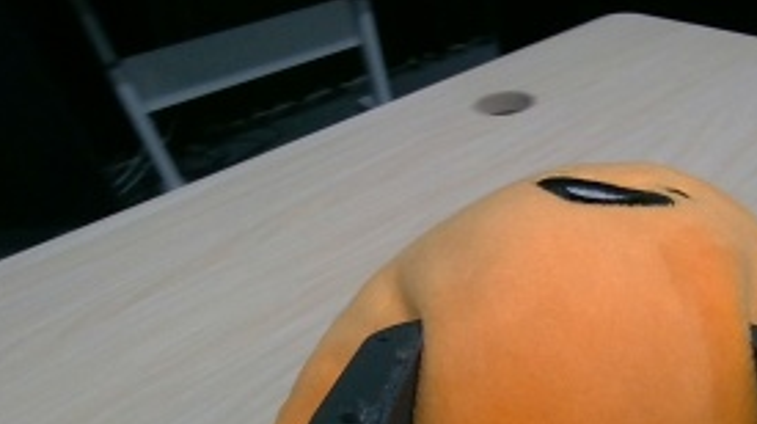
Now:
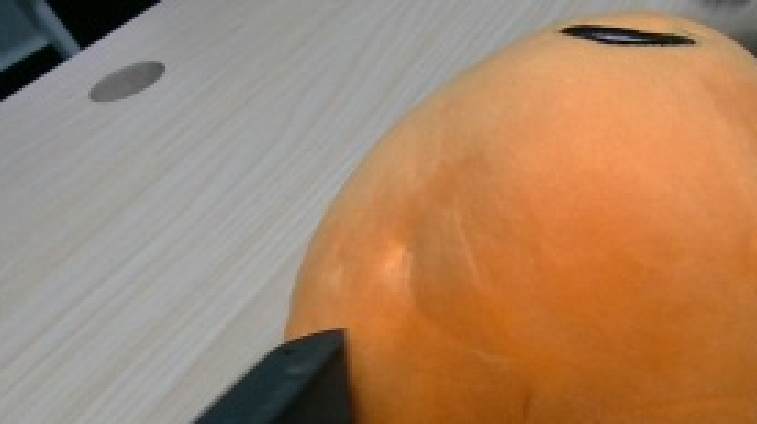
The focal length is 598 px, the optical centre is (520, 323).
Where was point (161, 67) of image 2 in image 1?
[529, 99]
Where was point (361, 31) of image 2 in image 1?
[703, 111]
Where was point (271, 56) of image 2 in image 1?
[623, 112]
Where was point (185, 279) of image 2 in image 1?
hidden
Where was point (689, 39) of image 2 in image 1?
moved
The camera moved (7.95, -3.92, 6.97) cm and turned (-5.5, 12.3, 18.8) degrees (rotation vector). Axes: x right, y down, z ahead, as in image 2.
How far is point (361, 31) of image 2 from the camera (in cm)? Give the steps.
Match in image 1: (703, 111)
Lens distortion: small
Without the rotation = (703, 111) rotated by (5.5, -12.3, -18.8) degrees = (489, 24)
Disparity in x = 489 - 361 = 128 px
Pixels from centre = 489 - 520 = -31 px
Depth = (focal length × move right - pixels from centre × move ahead) / disparity = (598 × 7.95 - (-31) × 6.97) / 128 = (4754.1 - (-216.07)) / 128 = 4970.17 / 128 = 38.8 cm
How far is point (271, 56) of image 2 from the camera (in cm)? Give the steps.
Match in image 1: (623, 112)
Lens distortion: small
Without the rotation = (623, 112) rotated by (5.5, -12.3, -18.8) degrees = (412, 44)
Disparity in x = 412 - 271 = 141 px
Pixels from centre = 412 - 520 = -108 px
Depth = (focal length × move right - pixels from centre × move ahead) / disparity = (598 × 7.95 - (-108) × 6.97) / 141 = (4754.1 - (-752.76)) / 141 = 5506.86 / 141 = 39.1 cm
